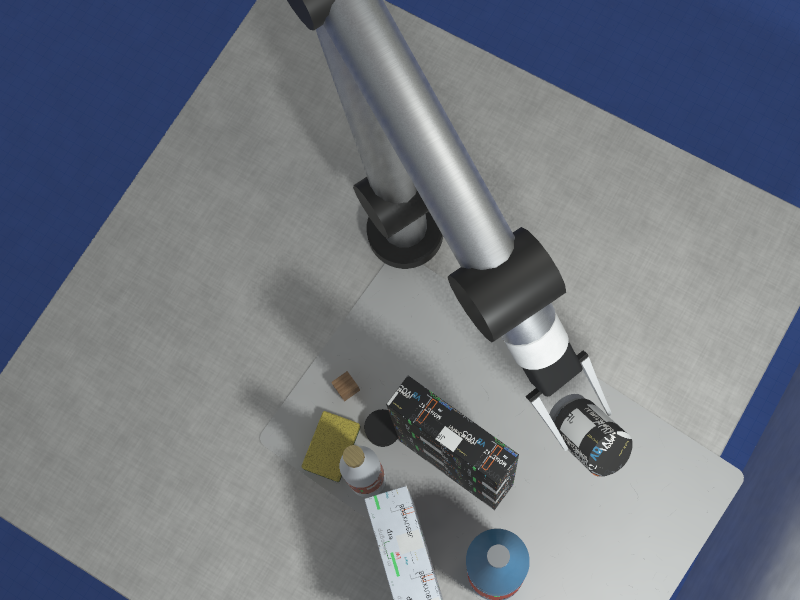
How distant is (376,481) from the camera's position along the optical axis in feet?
6.111

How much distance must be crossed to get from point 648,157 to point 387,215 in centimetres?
51.7

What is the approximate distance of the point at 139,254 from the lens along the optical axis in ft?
6.903

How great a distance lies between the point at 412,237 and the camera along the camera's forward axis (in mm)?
2000

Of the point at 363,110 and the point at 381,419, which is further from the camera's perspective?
the point at 381,419

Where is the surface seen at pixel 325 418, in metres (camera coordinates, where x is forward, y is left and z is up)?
(1.976, 0.120, -0.191)

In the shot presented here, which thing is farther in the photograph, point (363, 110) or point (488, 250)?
point (363, 110)

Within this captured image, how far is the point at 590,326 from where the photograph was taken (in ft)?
6.623

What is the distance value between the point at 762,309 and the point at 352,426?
27.43 inches

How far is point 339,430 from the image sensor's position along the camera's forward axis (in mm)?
1969

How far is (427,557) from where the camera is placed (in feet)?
5.630

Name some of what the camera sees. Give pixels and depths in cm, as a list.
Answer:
- cylinder [380,428]: 196.7 cm
- bottle [362,471]: 179.6 cm

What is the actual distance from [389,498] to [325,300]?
1.437 ft

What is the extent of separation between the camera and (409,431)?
178.6 centimetres

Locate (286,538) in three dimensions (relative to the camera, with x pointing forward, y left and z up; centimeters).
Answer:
(195.2, 18.1, -38.0)

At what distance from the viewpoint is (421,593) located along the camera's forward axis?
1.703 metres

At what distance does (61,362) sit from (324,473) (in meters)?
0.491

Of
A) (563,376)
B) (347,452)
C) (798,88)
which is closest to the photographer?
(563,376)
